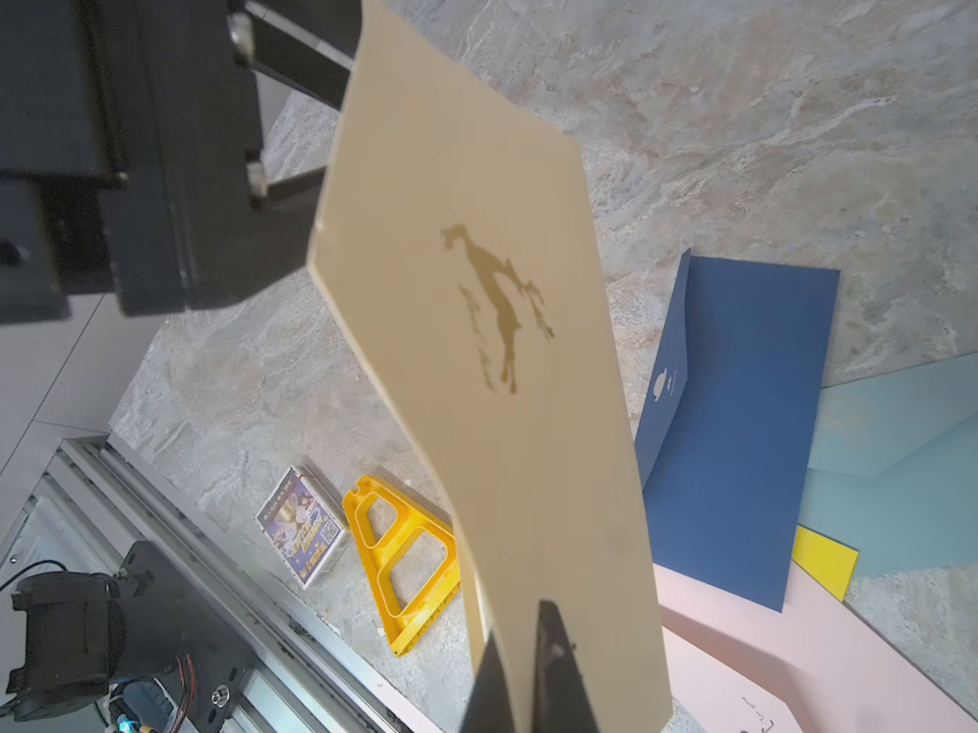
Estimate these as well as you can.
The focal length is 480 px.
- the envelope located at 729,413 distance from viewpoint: 351 mm
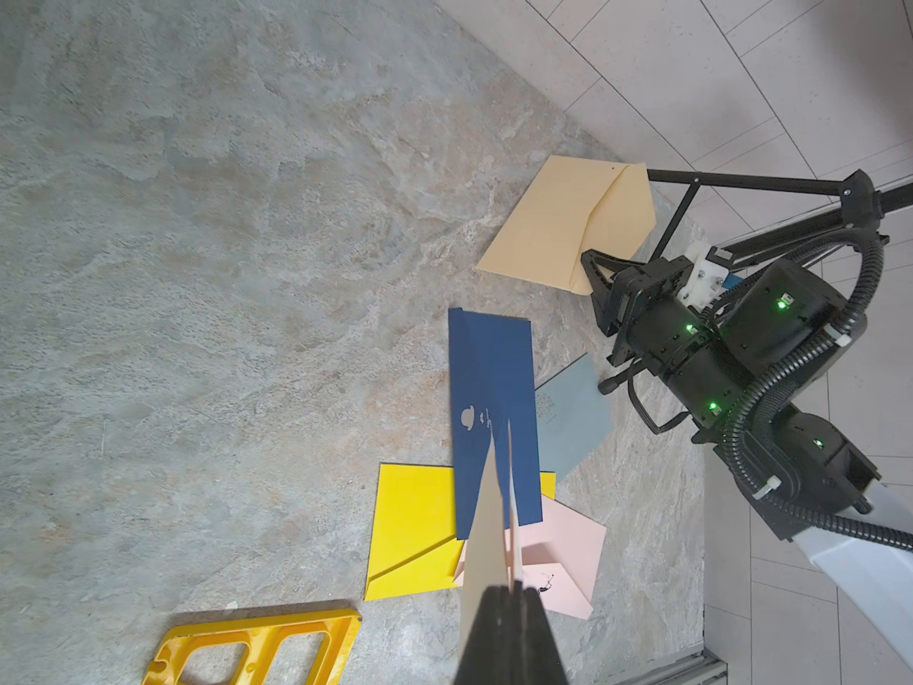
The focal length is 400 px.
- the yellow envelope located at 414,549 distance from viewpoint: 371 mm
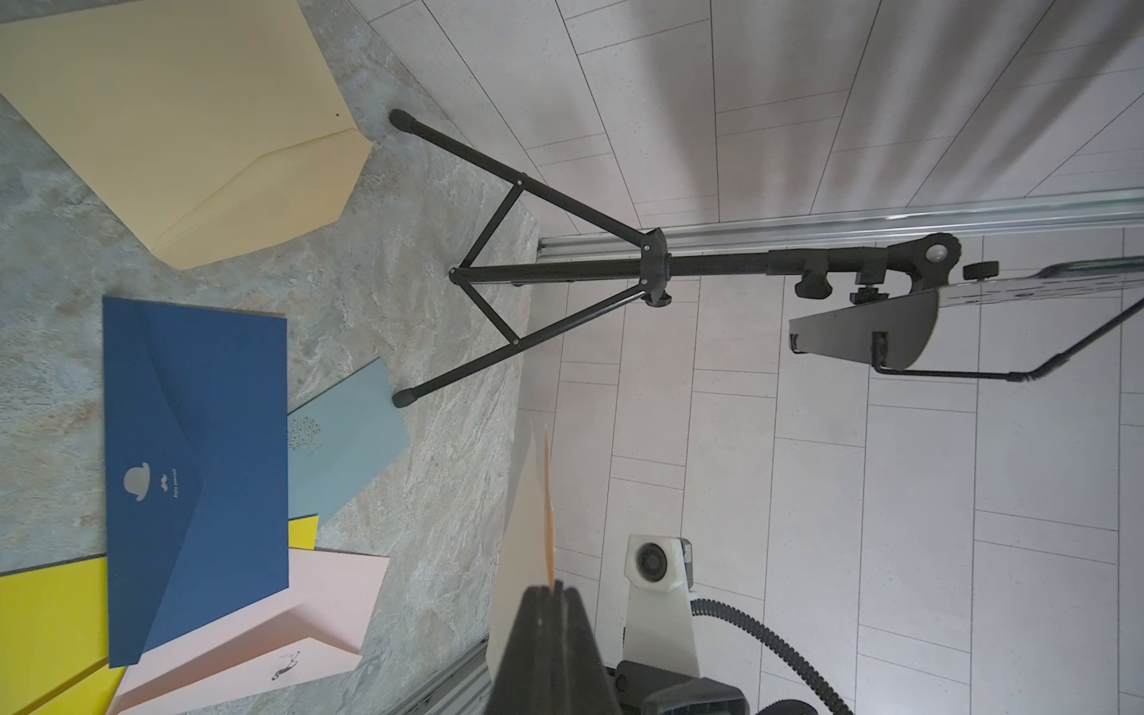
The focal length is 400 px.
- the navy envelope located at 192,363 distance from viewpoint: 288 mm
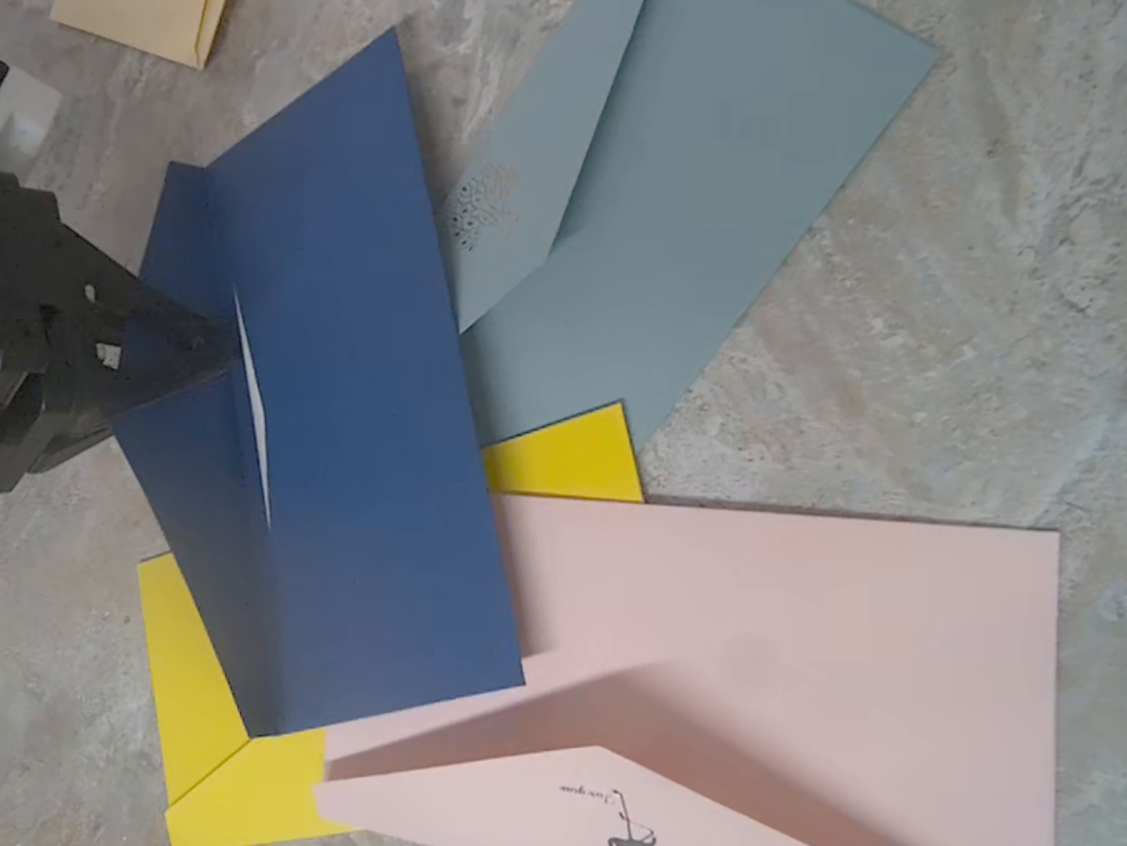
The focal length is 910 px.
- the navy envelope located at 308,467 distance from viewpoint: 347 mm
